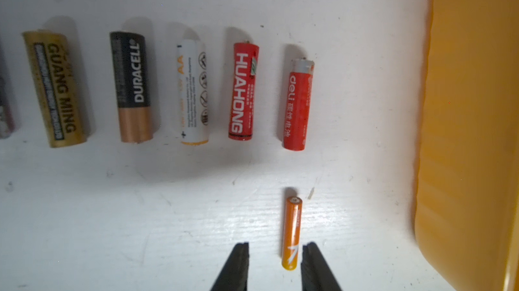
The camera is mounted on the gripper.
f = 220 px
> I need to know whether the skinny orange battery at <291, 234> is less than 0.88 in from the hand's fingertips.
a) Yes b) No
b
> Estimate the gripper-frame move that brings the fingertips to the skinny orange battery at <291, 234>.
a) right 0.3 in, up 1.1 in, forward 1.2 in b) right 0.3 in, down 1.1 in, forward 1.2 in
b
